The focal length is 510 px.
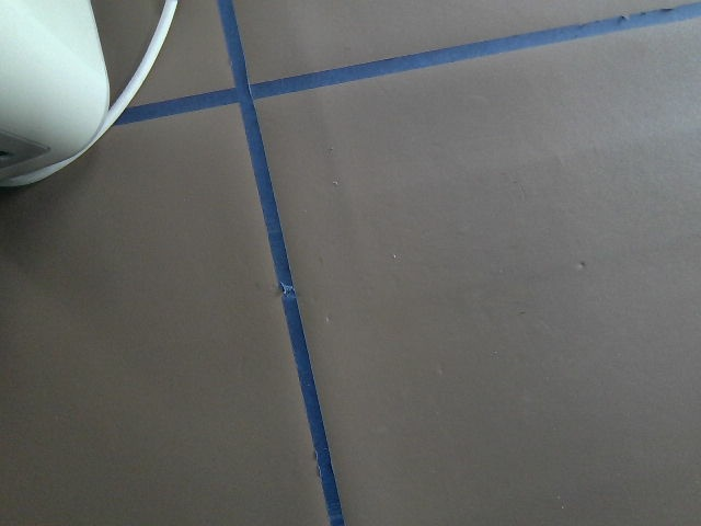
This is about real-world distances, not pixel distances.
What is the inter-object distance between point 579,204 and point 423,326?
13.8 cm

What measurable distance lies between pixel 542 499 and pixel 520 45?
319 mm

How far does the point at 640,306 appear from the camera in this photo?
0.363 meters

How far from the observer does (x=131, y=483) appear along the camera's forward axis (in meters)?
0.347

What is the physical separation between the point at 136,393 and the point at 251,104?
20.9 centimetres

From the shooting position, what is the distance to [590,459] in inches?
14.46

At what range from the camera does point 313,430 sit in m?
0.353

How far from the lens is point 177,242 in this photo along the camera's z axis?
340 millimetres

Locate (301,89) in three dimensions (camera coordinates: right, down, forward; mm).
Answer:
(-33, -118, 339)

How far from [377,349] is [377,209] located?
0.315 feet

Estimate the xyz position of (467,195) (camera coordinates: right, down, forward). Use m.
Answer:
(0.080, -0.048, 0.350)

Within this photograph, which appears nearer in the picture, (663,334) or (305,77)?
(305,77)

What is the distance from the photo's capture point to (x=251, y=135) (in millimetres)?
339

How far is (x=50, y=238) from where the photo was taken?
1.097ft

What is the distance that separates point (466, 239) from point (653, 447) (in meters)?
0.207

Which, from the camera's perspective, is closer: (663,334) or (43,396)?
(43,396)

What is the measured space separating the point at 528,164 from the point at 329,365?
19.5 centimetres

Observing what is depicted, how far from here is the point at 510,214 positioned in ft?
1.158

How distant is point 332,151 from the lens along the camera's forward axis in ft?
1.125

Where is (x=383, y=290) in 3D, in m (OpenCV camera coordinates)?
(0.023, 0.017, 0.351)

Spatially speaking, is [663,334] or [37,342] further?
[663,334]
